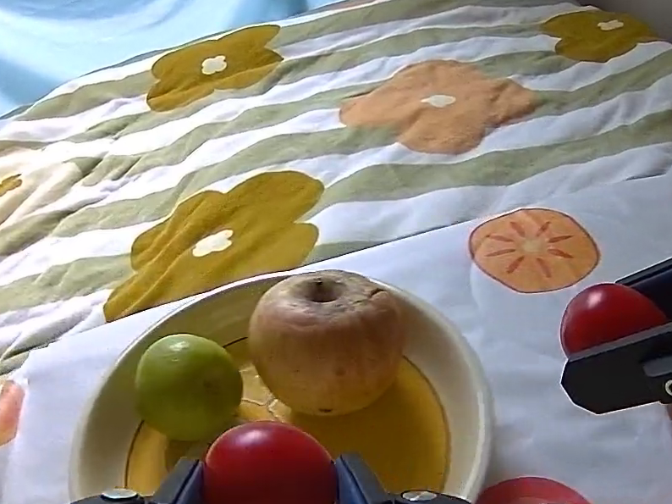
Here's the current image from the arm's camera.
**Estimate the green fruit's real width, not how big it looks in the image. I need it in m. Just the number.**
0.052

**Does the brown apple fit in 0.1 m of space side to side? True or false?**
True

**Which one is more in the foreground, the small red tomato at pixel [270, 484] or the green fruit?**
small red tomato

